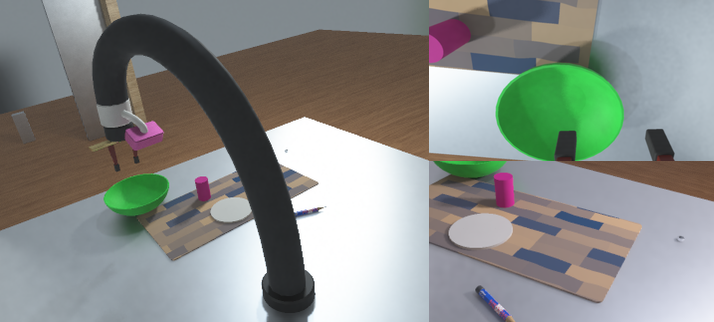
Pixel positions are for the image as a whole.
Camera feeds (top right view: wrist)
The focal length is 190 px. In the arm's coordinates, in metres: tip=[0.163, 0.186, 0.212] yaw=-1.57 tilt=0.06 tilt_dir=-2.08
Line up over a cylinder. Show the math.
Cylinder: pixel (440, 40)
Where the gripper would land: (592, 37)
Offset right in the image ≈ -0.156 m
Offset up in the image ≈ 0.019 m
Image right, in the arm's axes = (cos(yaw), sin(yaw)) = (cos(-1.57), sin(-1.57)) = (0.001, -1.000)
Image up, in the arm's axes = (-sin(yaw), cos(yaw)) = (1.000, 0.001)
Move = offset right × image right + offset up × image up = -0.156 × (0.001, -1.000) + 0.019 × (1.000, 0.001) = (0.019, 0.156) m
Goal = tip + move = (0.163, 0.186) + (0.019, 0.156) = (0.182, 0.342) m
Length of the move = √(0.019² + 0.156²) = 0.157 m
Lined up before moving (within 0.02 m)? 0.157 ≥ 0.02, so no
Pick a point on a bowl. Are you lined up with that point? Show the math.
Bowl: pixel (558, 109)
Where the gripper would land: (592, 37)
Offset right in the image ≈ -0.055 m
Offset up in the image ≈ -0.115 m
Image right, in the arm's axes = (cos(yaw), sin(yaw)) = (cos(-1.57), sin(-1.57)) = (0.001, -1.000)
Image up, in the arm's axes = (-sin(yaw), cos(yaw)) = (1.000, 0.001)
Move = offset right × image right + offset up × image up = -0.055 × (0.001, -1.000) + (-0.115) × (1.000, 0.001) = (-0.115, 0.055) m
Goal = tip + move = (0.163, 0.186) + (-0.115, 0.055) = (0.048, 0.241) m
Length of the move = √((-0.115)² + 0.055²) = 0.127 m
Lined up (within 0.02 m)? 0.127 ≥ 0.02, so no
